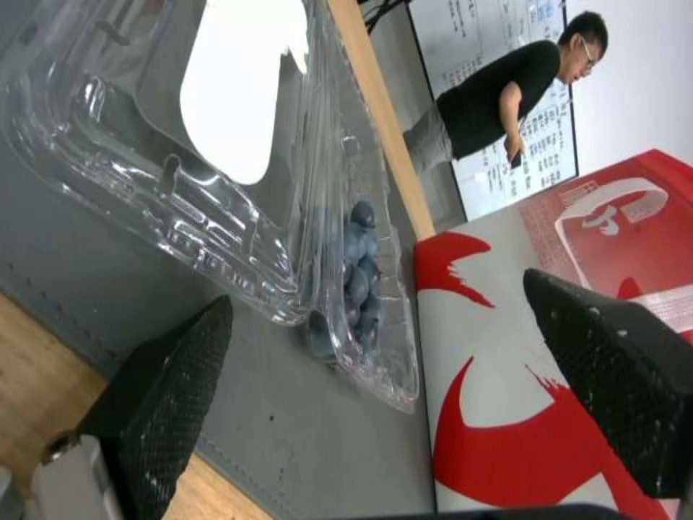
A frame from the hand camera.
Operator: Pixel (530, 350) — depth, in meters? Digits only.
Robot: 0.319
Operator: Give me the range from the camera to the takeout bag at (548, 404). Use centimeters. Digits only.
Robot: 29.3
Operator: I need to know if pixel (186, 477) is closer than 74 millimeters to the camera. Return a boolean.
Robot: False
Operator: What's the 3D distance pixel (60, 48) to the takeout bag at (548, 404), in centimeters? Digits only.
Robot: 34.3
